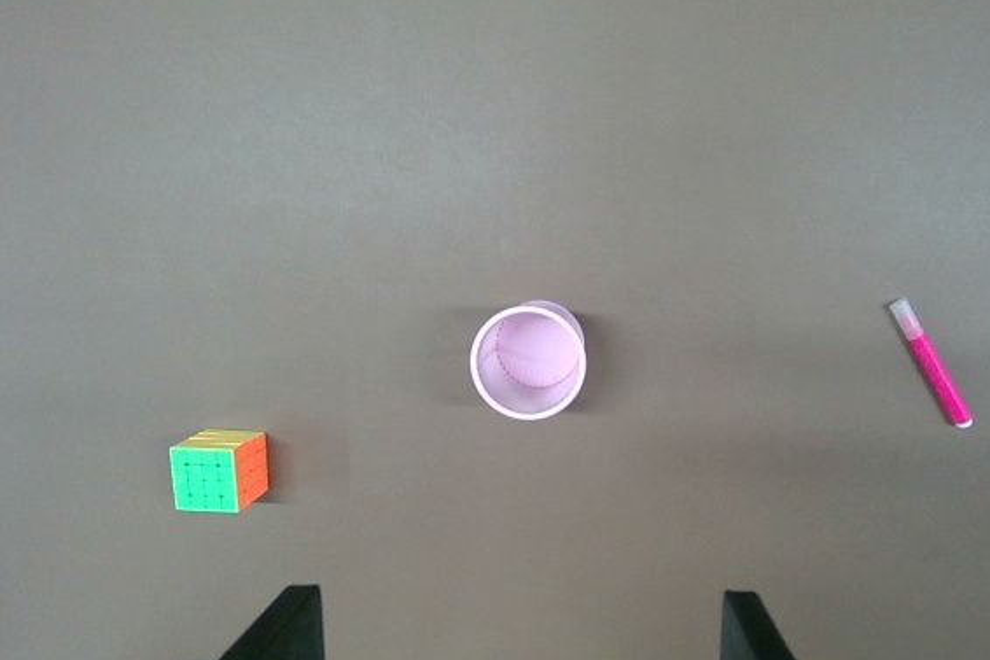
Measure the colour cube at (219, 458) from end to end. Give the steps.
Physical size ~ 7.9 cm
Edges: (219, 429), (219, 512)
Size in pixels = 512 - 429 = 83 px
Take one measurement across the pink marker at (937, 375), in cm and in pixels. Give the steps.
Physical size ~ 12.9 cm
Edges: (897, 302), (966, 426)
Size in pixels = sqrt((966 - 897)**2 + (426 - 302)**2) = 142 px
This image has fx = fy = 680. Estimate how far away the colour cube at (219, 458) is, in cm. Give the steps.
Distance = focal length * physical size / size in pixels = 680 * 7.9 / 83 = 64.7 cm
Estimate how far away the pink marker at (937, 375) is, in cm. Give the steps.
Distance = focal length * physical size / size in pixels = 680 * 12.9 / 142 = 61.8 cm
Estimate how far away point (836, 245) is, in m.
0.59
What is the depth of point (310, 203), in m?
0.61
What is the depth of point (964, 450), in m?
0.62
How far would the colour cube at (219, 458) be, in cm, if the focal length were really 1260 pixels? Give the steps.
Distance = focal length * physical size / size in pixels = 1260 * 7.9 / 83 = 119.9 cm
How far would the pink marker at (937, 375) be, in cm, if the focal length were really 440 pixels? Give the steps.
Distance = focal length * physical size / size in pixels = 440 * 12.9 / 142 = 40.0 cm
